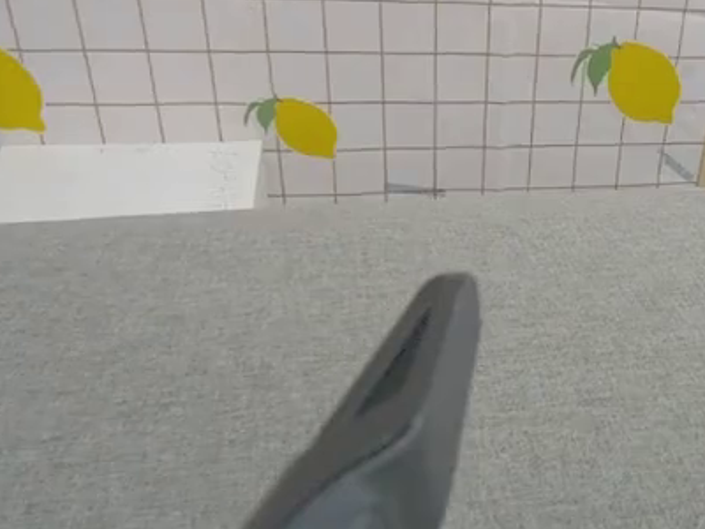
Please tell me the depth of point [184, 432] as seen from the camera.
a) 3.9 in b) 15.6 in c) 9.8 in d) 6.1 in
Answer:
c
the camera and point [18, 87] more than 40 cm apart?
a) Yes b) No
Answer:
a
